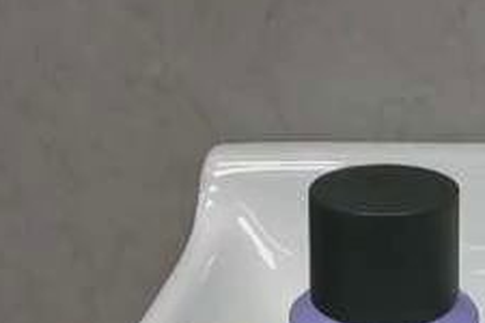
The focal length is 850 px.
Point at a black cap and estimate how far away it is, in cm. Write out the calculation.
Pixel: (382, 222)
Edge pixels: (311, 246), (458, 246)
Span in the image = 458 - 311 = 147 px
Real span ≈ 3.2 cm
Depth = focal length × real span / span in the image = 850 × 3.2 / 147 = 18.5 cm
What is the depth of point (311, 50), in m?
0.39
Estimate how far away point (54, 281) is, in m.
0.44
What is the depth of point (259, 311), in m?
0.34
